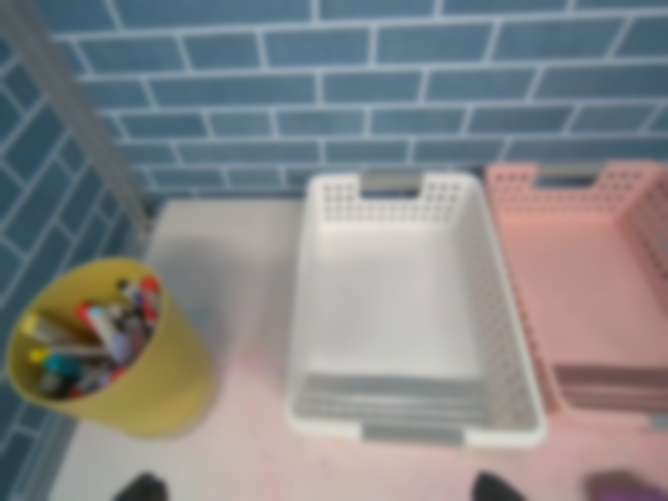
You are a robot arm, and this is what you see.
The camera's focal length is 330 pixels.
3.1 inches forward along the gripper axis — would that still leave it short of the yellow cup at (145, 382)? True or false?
true
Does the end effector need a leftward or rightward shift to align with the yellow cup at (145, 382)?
left
